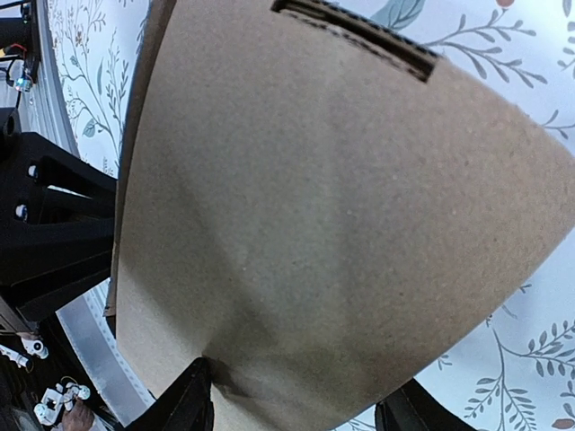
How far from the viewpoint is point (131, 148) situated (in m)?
0.08

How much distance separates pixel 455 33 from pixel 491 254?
0.07 m

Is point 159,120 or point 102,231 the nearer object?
point 159,120

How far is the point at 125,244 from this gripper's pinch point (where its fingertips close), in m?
0.07

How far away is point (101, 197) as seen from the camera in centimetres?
11.8

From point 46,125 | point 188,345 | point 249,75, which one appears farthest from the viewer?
point 46,125

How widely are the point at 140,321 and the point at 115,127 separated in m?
0.14

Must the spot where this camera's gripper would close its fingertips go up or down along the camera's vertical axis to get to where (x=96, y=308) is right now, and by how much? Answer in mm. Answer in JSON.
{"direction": "down", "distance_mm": 58}

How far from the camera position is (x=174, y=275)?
0.08 m

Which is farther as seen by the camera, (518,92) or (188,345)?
(188,345)

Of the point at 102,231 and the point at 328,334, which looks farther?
the point at 102,231

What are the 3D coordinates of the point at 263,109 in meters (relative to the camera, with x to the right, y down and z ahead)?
(-0.005, -0.022, 0.061)

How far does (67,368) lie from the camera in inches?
27.87

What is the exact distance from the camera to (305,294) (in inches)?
2.60

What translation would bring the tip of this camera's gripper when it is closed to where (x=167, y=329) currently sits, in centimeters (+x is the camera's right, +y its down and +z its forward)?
(-4.3, -1.3, 0.1)

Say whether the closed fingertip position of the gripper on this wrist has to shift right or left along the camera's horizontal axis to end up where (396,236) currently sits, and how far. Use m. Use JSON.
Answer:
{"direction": "right", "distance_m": 0.019}

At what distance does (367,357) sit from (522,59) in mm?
89

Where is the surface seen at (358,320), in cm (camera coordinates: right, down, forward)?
(1.5, 2.2, 6.1)

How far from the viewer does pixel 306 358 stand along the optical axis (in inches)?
2.68

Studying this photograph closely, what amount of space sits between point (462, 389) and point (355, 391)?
0.208 feet

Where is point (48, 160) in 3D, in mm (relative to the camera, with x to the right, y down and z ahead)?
(-102, -23, 101)

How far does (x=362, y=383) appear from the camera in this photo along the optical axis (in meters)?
0.06

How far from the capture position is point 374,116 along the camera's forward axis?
0.169 ft

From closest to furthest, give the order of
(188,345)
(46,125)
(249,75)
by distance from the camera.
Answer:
(249,75), (188,345), (46,125)

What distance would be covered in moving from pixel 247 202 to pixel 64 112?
11.97 inches

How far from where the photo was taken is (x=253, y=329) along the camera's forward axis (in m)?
0.07
